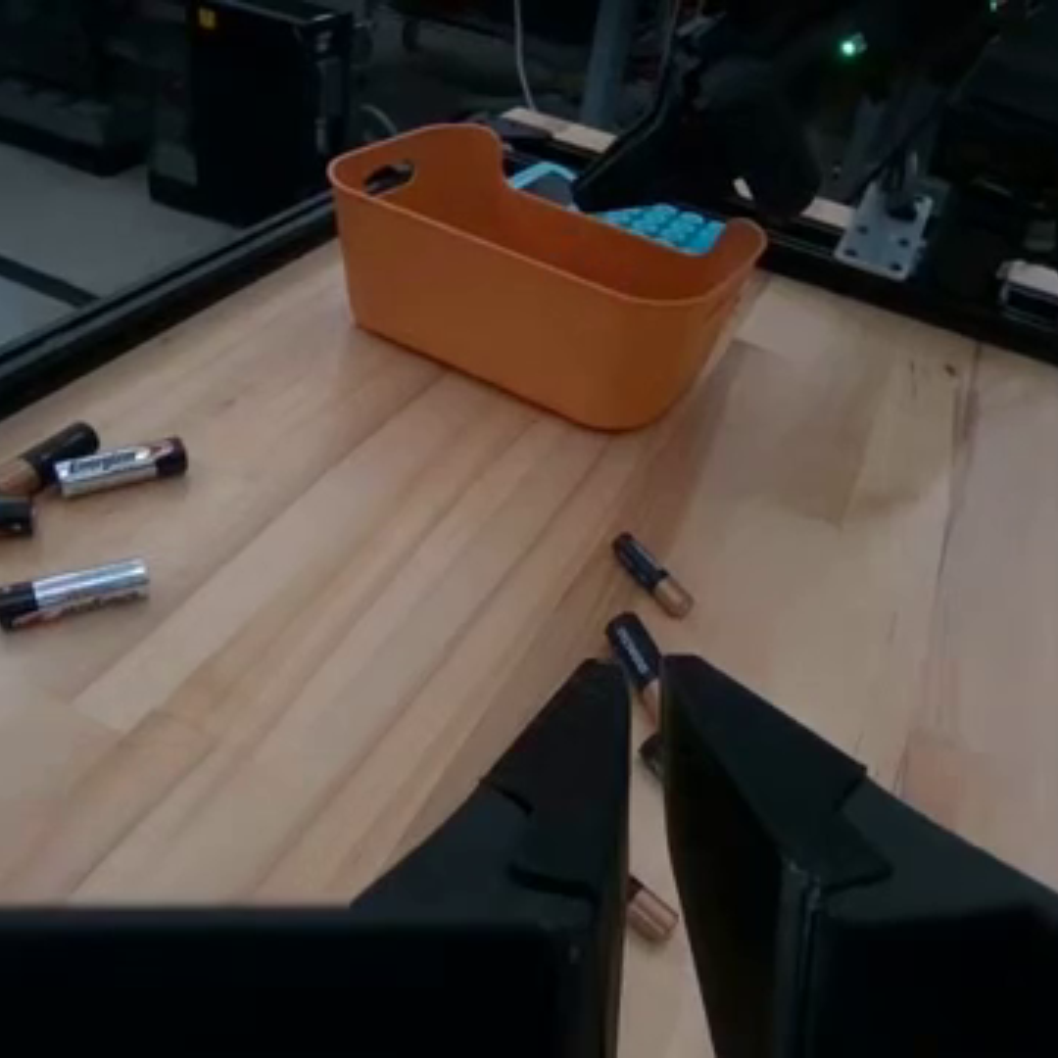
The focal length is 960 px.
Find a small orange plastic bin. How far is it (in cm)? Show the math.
Position in the image: (542, 298)
Endpoints: (335, 206), (714, 340)
Span in pixels = √((714 − 335)² + (340 − 206)²) = 402 px
True span ≈ 19.5 cm
Depth = focal length × true span / span in pixels = 960 × 19.5 / 402 = 46.6 cm
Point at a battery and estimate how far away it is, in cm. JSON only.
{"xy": [72, 592], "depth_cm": 32.3}
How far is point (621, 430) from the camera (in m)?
0.466
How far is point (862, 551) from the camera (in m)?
0.427
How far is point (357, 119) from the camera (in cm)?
238.9
